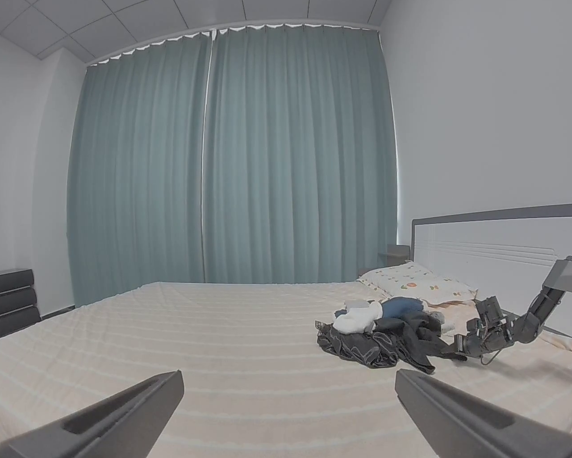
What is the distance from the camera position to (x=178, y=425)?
30.2 cm

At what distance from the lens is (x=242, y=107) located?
77.46 inches

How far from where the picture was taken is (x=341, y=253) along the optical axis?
1948 millimetres

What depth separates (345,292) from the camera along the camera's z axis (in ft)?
4.20

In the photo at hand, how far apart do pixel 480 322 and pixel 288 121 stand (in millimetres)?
1977

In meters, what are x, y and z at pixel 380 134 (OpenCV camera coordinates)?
(0.848, -0.871, 1.968)

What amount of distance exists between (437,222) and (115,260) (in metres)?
2.72

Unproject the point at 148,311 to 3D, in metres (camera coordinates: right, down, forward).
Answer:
(-0.648, 0.368, 0.939)

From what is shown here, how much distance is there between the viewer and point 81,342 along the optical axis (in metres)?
0.56

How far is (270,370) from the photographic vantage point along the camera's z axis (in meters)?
0.51

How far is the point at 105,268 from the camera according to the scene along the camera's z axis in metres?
1.94

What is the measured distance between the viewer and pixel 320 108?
1.97m

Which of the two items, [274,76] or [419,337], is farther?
[274,76]

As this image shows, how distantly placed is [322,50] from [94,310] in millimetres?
2731

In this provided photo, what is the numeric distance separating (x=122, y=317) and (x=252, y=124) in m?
1.76

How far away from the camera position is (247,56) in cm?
198.6

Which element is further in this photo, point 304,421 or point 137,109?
point 137,109

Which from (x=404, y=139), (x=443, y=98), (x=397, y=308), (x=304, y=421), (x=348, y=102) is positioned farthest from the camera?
(x=348, y=102)

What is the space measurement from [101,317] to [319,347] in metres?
0.93

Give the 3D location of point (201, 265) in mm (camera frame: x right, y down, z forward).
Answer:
(-737, 307, 1929)

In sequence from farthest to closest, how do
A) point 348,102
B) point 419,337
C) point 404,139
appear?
point 348,102, point 404,139, point 419,337

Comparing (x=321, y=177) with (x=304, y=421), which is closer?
(x=304, y=421)

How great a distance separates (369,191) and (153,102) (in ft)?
7.29
